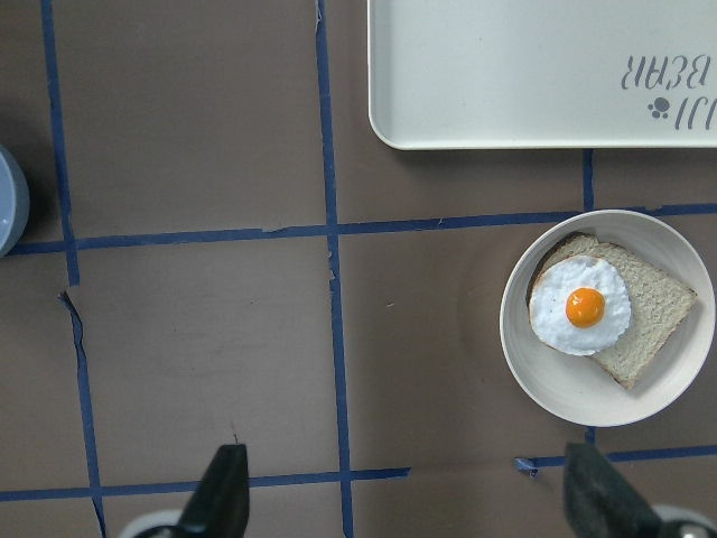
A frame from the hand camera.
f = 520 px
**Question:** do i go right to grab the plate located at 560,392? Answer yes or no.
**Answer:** Yes

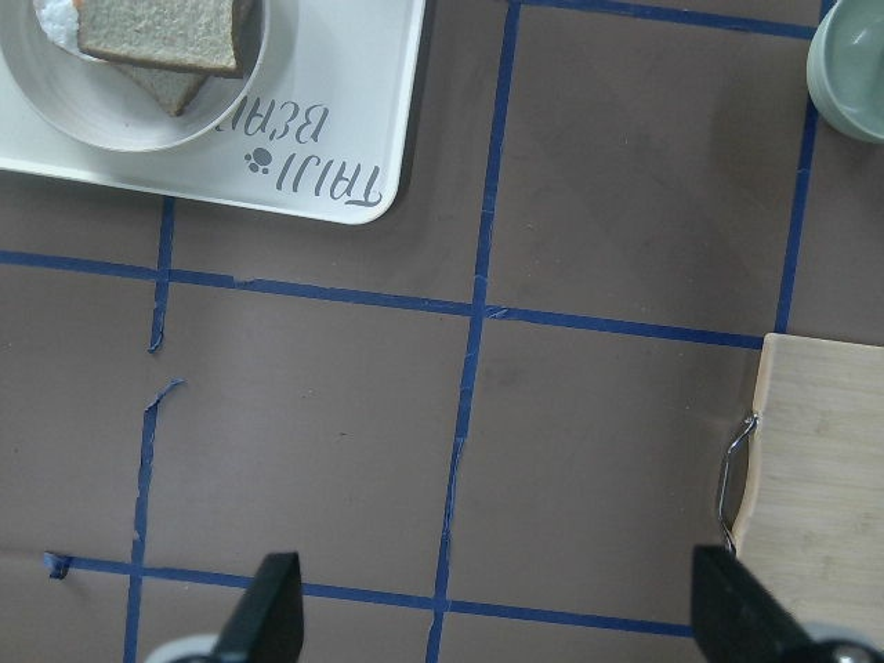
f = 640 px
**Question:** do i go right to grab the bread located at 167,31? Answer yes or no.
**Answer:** No

